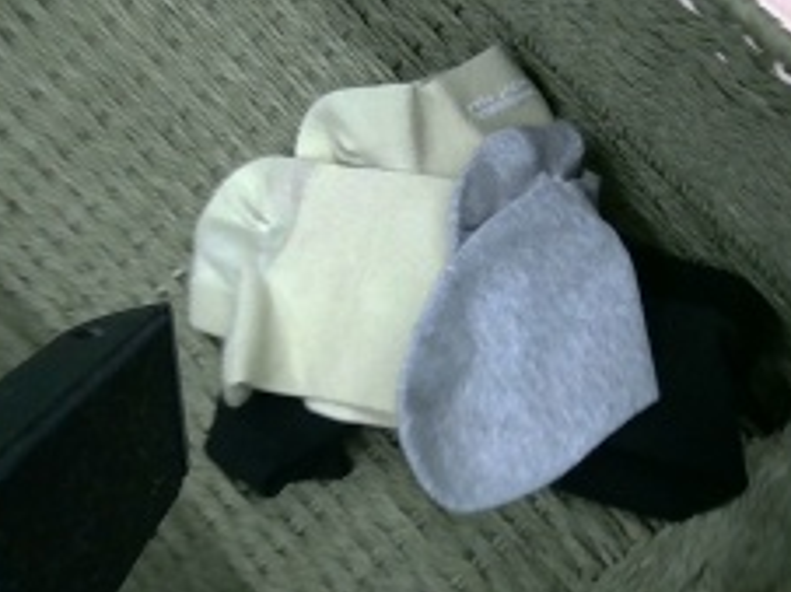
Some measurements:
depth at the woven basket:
31 cm
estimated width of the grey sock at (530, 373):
7 cm
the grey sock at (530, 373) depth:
22 cm
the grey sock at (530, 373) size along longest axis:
10 cm
